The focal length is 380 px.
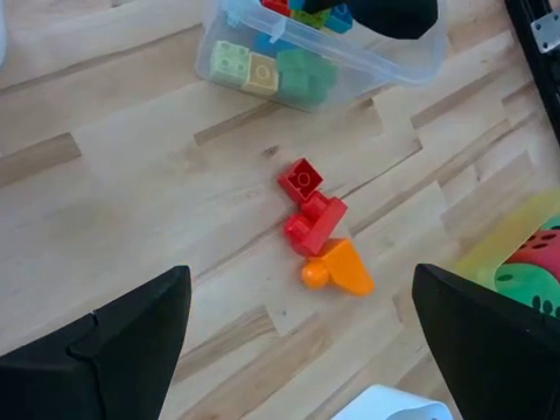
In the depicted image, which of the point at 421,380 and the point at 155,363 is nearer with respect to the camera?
the point at 155,363

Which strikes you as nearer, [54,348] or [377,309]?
[54,348]

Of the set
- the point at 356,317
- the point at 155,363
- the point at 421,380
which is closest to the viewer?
the point at 155,363

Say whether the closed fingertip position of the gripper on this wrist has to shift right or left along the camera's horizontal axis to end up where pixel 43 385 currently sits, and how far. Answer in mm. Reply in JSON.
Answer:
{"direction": "left", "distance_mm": 38}

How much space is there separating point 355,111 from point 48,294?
363 mm

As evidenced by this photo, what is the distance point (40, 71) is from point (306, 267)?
294 millimetres

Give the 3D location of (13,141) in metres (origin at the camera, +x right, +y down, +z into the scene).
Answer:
(-0.214, -0.055, 0.296)

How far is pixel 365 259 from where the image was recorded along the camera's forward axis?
43.6 cm

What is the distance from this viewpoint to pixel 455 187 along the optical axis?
0.510 meters

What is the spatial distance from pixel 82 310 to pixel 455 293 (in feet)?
1.011

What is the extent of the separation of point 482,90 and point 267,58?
35.3 cm

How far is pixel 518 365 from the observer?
0.225 feet

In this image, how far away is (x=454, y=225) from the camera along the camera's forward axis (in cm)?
50.3

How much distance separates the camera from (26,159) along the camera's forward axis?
0.299 m

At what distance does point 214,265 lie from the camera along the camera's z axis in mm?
359

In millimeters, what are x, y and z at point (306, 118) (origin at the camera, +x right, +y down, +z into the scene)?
(28, -100, 417)

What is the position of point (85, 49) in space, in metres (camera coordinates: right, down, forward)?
(-0.169, -0.140, 0.324)

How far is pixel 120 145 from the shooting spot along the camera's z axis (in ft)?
1.086

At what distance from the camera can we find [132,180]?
0.333 metres

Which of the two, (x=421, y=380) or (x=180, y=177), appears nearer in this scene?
(x=180, y=177)

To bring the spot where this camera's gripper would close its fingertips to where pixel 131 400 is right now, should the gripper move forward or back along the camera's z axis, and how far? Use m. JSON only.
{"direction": "back", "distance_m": 0.039}

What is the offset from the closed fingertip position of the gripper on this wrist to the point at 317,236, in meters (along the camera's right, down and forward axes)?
(0.030, 0.006, 0.266)

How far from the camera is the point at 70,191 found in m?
0.311

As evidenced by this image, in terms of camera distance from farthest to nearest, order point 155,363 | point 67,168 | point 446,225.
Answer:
point 446,225 > point 67,168 > point 155,363

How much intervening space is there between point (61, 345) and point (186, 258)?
29.3 cm

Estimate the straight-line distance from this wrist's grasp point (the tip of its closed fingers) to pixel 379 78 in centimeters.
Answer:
22.7

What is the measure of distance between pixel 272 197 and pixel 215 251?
3.19 inches
